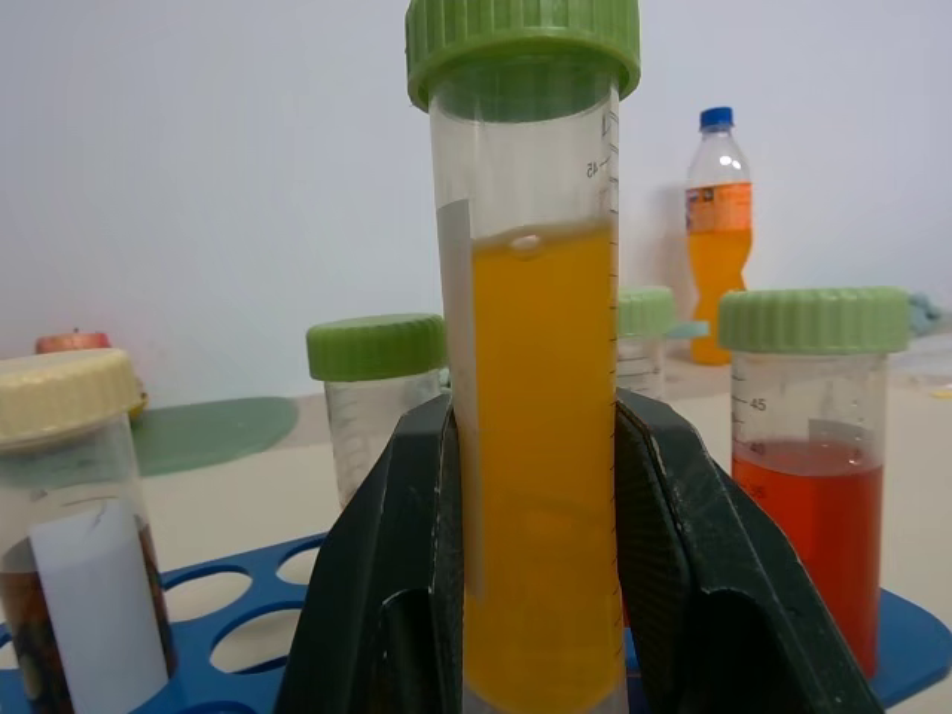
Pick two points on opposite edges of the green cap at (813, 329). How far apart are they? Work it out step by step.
Actual size ≈ 1.2 cm
Opposite edges: (812, 290), (814, 353)
Size in pixels = sqrt((814 - 812)^2 + (353 - 290)^2) = 63 px
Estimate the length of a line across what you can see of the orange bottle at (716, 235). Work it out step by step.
Actual size ≈ 5.6 cm
Opposite edges: (688, 236), (749, 234)
Size in pixels = sqrt((749 - 688)^2 + (236 - 234)^2) = 61 px
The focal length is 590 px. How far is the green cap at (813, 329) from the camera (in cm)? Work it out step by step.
Depth = focal length * actual size / size in pixels = 590 * 1.2 / 63 = 11.2 cm
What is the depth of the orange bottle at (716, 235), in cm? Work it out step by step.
Depth = focal length * actual size / size in pixels = 590 * 5.6 / 61 = 54.2 cm
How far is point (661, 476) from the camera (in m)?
0.07
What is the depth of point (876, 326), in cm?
10.9
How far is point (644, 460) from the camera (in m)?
0.07
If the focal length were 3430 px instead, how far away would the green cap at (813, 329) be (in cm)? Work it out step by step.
Depth = focal length * actual size / size in pixels = 3430 * 1.2 / 63 = 65.3 cm
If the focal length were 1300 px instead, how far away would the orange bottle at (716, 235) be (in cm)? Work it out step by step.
Depth = focal length * actual size / size in pixels = 1300 * 5.6 / 61 = 119.3 cm
